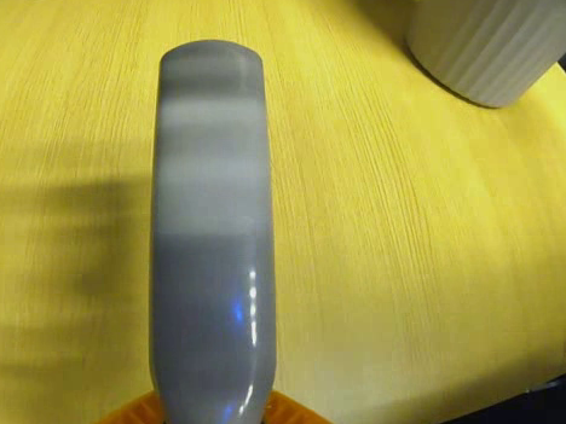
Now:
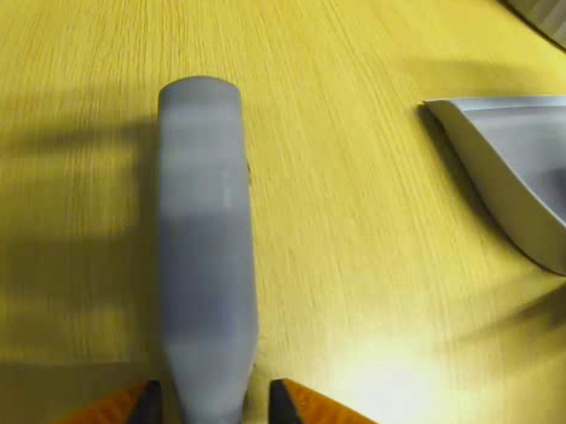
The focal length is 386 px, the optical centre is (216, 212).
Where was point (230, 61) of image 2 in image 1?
hidden
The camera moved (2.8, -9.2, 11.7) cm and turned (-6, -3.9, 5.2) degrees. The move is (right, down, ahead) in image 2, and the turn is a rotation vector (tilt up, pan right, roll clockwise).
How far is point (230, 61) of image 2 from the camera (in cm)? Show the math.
Match in image 1: hidden, so can't triangulate
Estimated depth: about 21.4 cm
